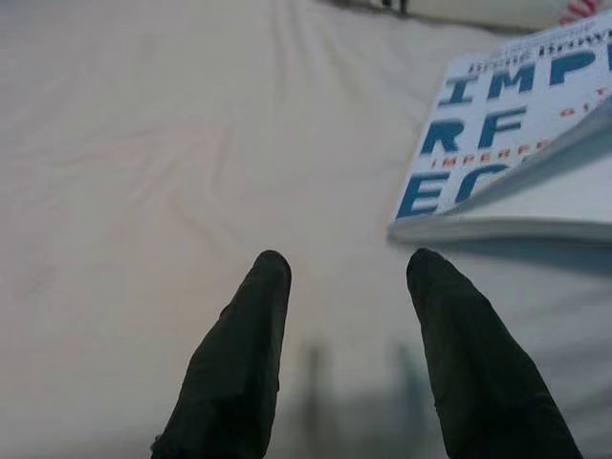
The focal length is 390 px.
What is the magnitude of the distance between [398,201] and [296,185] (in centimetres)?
7.9

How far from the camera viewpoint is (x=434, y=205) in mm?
245

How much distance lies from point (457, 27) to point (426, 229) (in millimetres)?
246

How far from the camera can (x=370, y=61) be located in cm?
38.9

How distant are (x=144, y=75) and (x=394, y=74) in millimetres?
304

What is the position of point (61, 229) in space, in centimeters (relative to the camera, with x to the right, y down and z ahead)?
(-20.1, 0.1, 31.9)

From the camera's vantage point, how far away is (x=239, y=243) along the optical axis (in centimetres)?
27.3

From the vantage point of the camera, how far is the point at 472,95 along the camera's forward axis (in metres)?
0.31

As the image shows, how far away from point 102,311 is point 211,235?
0.284ft

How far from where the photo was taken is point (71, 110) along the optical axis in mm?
455

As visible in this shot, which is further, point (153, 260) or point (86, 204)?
point (86, 204)

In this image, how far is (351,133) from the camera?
1.060 feet

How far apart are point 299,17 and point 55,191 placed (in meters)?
0.34

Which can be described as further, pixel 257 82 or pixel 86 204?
pixel 257 82

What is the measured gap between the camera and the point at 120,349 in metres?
0.24

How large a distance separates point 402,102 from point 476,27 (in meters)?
0.11

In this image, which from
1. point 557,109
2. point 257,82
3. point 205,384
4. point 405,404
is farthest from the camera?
point 257,82

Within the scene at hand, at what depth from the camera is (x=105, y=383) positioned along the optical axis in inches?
8.92

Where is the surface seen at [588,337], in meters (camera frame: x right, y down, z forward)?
(0.139, 0.054, 0.194)

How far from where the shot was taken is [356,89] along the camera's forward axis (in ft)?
1.19

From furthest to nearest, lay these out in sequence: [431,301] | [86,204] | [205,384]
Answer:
[86,204]
[431,301]
[205,384]

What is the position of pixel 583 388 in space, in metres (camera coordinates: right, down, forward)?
(0.136, 0.079, 0.193)
